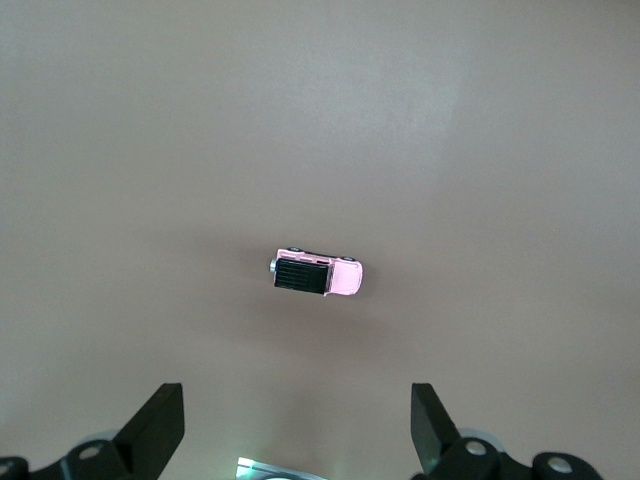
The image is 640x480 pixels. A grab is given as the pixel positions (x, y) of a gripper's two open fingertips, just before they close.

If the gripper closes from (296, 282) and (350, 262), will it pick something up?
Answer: No

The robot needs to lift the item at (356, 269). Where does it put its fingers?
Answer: [[306, 243], [322, 299]]

